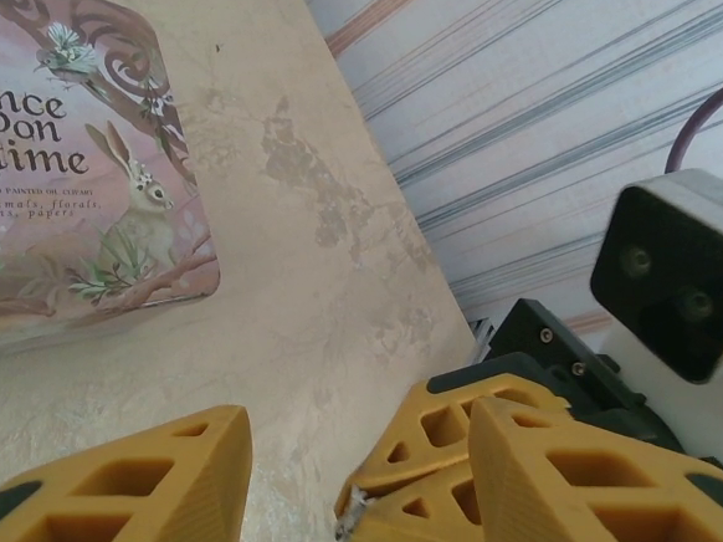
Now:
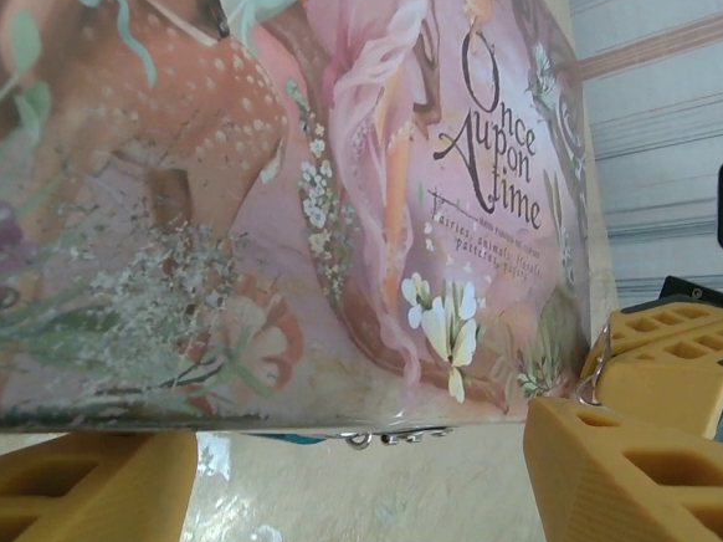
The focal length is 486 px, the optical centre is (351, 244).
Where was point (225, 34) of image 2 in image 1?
out of view
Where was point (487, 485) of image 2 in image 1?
[228, 390]
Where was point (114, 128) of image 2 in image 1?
out of view
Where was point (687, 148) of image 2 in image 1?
[437, 83]
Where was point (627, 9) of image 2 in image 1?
out of view
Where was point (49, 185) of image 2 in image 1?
out of view
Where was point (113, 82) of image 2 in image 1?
out of view
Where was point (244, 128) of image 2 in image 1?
out of view
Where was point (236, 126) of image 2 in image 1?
out of view
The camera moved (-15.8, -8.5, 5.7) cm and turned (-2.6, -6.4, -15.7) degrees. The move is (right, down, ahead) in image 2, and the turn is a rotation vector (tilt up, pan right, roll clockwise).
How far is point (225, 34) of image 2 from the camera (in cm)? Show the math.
In image 1: out of view, so can't triangulate
Estimated depth: about 7.5 cm
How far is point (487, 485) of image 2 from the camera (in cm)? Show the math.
In image 1: (228, 390)
Lens distortion: small
With the camera's turn undone = (228, 390) rotated by (2.6, 6.4, 15.7) degrees = (254, 333)
Disparity in x = 254 - 487 = -233 px
Pixels from centre = 254 - 351 = -97 px
Depth = (focal length * move right - pixels from centre * move ahead) / disparity = (486 * (-15.8) - (-97) * 5.7) / (-233) = (-7678.8 - (-552.9)) / (-233) = -7125.9 / (-233) = 30.6 cm
